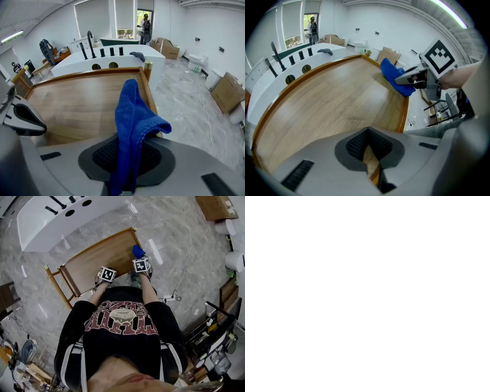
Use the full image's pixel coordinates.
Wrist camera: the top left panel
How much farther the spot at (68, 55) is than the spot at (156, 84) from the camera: 189 cm.
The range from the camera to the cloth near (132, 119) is 10 cm.
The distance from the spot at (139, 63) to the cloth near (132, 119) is 78 cm.
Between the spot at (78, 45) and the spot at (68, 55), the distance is 84 cm.
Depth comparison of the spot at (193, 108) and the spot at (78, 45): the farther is the spot at (78, 45).
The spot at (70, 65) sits 74 cm from the camera.
